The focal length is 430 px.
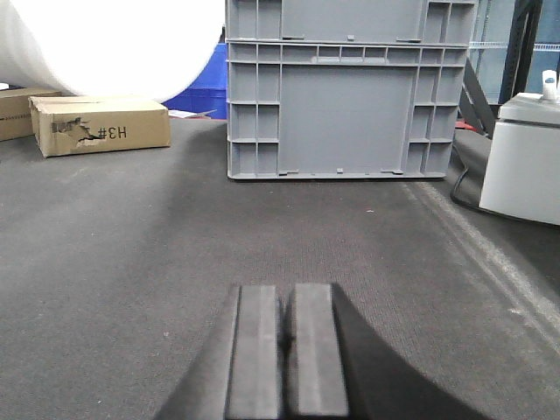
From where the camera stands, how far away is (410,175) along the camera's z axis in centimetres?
77.5

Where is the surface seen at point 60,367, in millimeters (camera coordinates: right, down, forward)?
(-163, 129, 327)

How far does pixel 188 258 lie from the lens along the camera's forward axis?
0.496 metres

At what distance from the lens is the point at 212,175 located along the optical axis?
2.599 ft

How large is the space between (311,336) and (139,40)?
1.205 meters

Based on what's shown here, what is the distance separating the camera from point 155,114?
949mm

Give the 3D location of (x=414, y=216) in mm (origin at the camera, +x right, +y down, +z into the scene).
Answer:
(194, 30, 626)

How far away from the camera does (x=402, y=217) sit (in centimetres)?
62.2

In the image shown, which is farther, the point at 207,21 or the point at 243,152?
the point at 207,21

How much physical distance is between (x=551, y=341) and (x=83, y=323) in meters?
0.401

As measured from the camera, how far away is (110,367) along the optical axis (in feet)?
1.080

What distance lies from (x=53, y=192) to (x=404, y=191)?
22.26 inches

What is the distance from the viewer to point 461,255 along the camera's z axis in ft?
1.687

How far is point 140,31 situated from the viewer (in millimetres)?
1138

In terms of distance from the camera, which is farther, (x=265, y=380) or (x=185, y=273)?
(x=185, y=273)

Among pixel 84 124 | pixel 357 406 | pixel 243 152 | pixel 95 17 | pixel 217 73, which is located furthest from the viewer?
pixel 217 73

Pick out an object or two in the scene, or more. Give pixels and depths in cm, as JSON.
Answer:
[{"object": "white container", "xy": [525, 157], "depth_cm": 58.4}, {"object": "large grey plastic crate", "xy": [346, 87], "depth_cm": 72.1}]

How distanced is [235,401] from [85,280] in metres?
0.425
